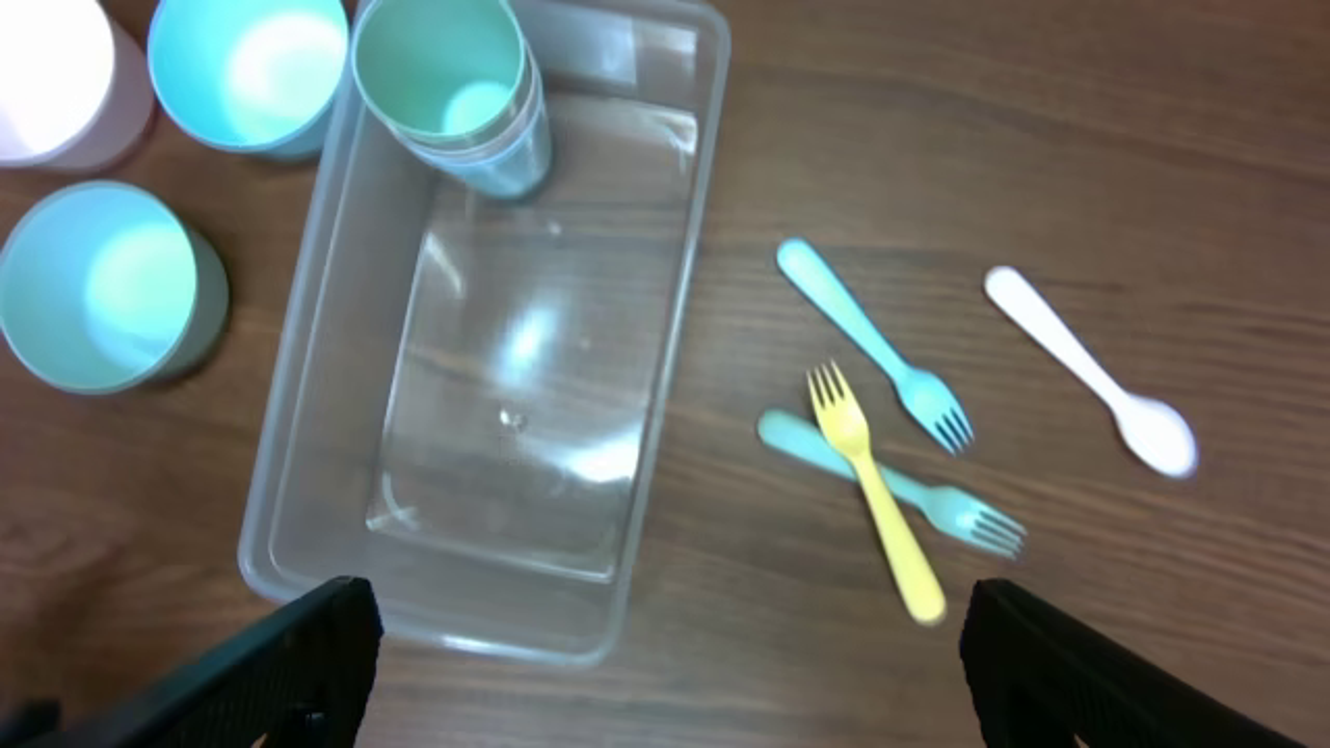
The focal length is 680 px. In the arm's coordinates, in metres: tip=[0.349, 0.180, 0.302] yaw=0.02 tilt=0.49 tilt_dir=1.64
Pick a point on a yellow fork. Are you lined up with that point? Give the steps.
Yellow fork: pixel (873, 489)
Where the gripper would land: (676, 459)
Gap right in the image ≈ 0.112 m
Gap up in the image ≈ -0.015 m
Image right, in the arm's axes = (cos(yaw), sin(yaw)) = (cos(0.02), sin(0.02)) = (1.000, 0.020)
Image up, in the arm's axes = (-sin(yaw), cos(yaw)) = (-0.020, 1.000)
Move = gap right × image right + gap up × image up = 0.112 × (1.000, 0.020) + (-0.015) × (-0.020, 1.000) = (0.112, -0.013) m
Target = tip + move = (0.349, 0.180) + (0.112, -0.013) = (0.461, 0.167) m
Distance to move = √(0.112² + (-0.013)²) = 0.113 m
Lined up (within 0.02 m)? 0.113 ≥ 0.02, so no
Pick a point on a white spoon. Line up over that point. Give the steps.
White spoon: pixel (1092, 372)
Where the gripper would land: (676, 459)
Gap right in the image ≈ 0.241 m
Gap up in the image ≈ 0.051 m
Image right, in the arm's axes = (cos(yaw), sin(yaw)) = (cos(0.02), sin(0.02)) = (1.000, 0.020)
Image up, in the arm's axes = (-sin(yaw), cos(yaw)) = (-0.020, 1.000)
Move = gap right × image right + gap up × image up = 0.241 × (1.000, 0.020) + 0.051 × (-0.020, 1.000) = (0.240, 0.056) m
Target = tip + move = (0.349, 0.180) + (0.240, 0.056) = (0.589, 0.236) m
Distance to move = √(0.240² + 0.056²) = 0.246 m
Lined up already (within 0.02 m)? 0.246 ≥ 0.02, so no
